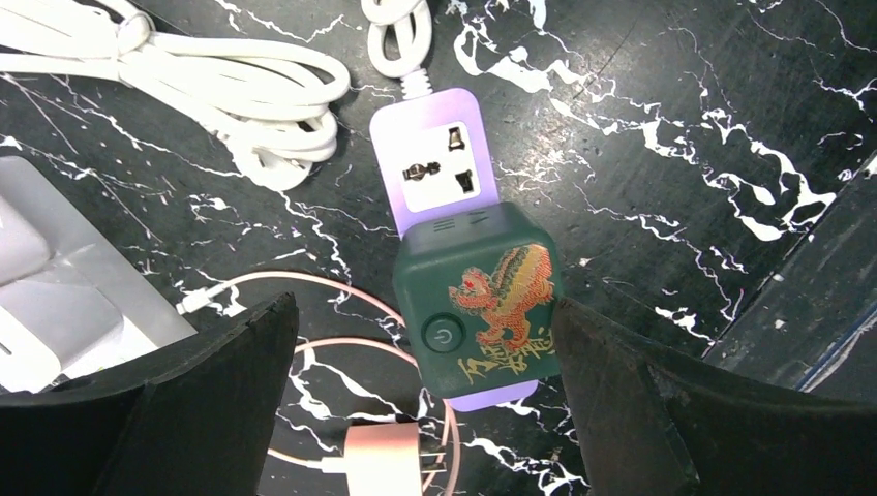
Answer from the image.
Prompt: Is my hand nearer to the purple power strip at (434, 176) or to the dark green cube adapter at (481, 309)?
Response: the dark green cube adapter

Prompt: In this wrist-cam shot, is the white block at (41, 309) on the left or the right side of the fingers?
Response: left

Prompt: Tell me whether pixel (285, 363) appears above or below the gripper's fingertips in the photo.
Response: below

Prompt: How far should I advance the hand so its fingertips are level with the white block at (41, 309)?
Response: ~17 mm

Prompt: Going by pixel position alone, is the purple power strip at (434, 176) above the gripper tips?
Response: yes

